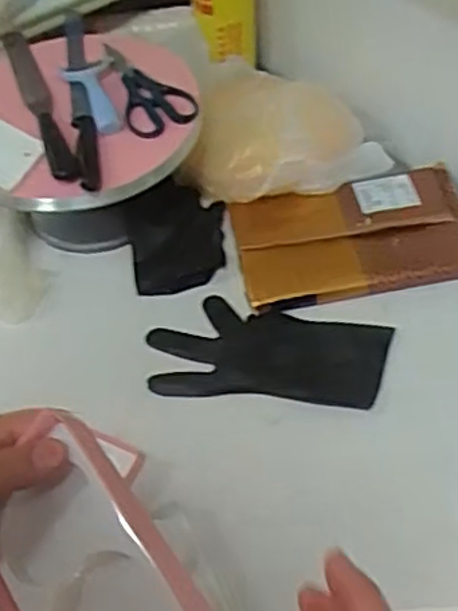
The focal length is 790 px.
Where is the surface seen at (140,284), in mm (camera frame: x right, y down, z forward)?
(-105, -25, 944)

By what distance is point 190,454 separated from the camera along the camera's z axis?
76.0 cm

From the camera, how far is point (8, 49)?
1.037 meters

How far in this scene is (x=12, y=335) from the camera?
0.907 metres

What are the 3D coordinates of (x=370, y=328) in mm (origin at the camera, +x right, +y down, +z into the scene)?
(152, 25, 847)

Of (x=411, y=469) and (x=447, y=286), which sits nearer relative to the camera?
(x=411, y=469)

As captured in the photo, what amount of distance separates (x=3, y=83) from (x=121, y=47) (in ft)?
0.548

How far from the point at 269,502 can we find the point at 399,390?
0.589 feet

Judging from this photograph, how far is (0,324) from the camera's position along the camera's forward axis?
0.912 metres

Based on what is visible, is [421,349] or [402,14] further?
[402,14]

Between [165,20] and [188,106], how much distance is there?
0.393 metres

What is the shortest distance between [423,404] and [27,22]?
70.6cm

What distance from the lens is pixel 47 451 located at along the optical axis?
15.32 inches

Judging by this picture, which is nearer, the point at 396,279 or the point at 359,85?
the point at 396,279

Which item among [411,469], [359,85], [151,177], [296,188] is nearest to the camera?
[411,469]

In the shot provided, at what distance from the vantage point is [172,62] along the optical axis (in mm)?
932

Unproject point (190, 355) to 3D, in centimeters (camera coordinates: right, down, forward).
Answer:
(-4.2, 5.4, 84.7)

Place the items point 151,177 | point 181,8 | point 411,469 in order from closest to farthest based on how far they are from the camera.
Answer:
point 411,469 < point 151,177 < point 181,8

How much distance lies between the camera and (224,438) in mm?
781

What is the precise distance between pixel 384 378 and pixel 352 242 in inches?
6.91

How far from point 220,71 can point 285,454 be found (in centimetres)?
56.5

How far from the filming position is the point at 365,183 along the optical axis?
3.120 ft

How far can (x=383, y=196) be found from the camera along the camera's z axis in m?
0.947
